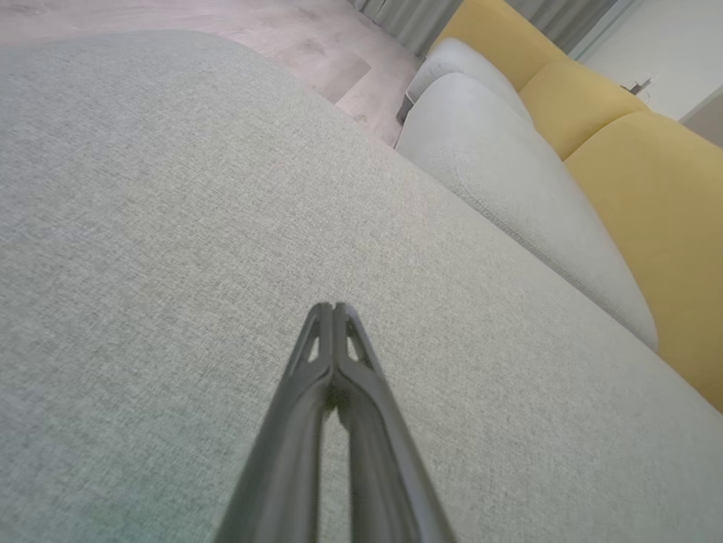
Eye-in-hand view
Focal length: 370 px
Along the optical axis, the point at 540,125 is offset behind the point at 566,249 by 1246 mm.
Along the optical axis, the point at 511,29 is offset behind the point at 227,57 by 2109 mm.
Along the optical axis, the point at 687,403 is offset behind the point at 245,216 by 217 mm.
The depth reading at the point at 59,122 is 171 mm.
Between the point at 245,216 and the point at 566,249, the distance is 618 mm.
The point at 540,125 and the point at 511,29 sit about 994 mm from each other.
